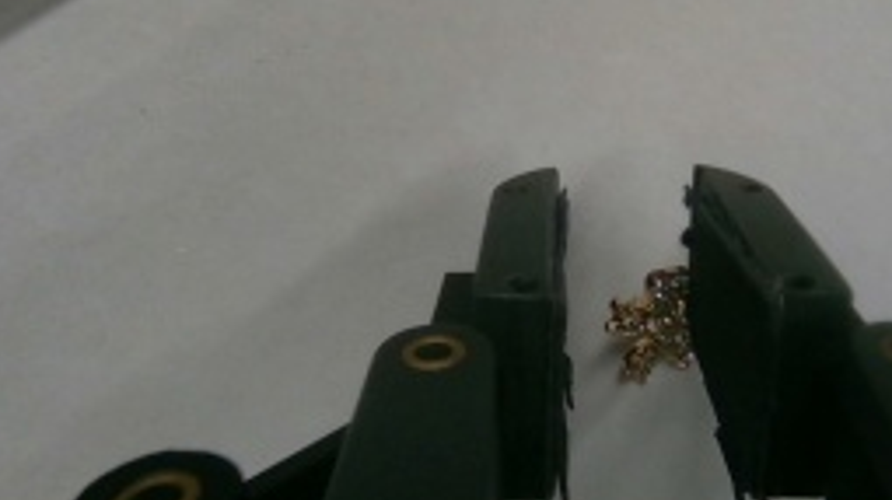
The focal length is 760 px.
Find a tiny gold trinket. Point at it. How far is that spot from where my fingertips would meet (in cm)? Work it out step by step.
Where the fingertips would meet: pixel (610, 239), depth ≈ 11.4 cm
Tiny gold trinket: pixel (655, 326), depth ≈ 11.5 cm
Forward = object depth − fingertip depth = 11.5 − 11.4 = 0.1 cm
Right of the fingertips ≈ 0.7 cm
Down from the fingertips ≈ 1.3 cm
Total distance = √(forward² + right² + down²) = √(0.1² + 0.7² + 1.3²) = 1.5 cm
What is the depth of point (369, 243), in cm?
11.4
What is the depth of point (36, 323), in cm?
10.2
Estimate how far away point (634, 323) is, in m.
0.114
